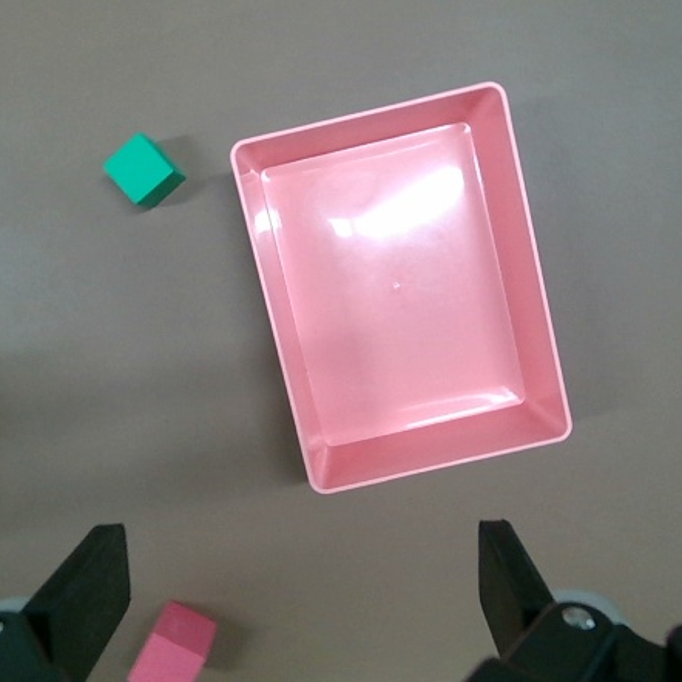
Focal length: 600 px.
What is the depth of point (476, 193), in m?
0.597
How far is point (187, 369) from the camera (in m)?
0.621
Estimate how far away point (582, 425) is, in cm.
62.4
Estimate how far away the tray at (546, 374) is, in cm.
53.9
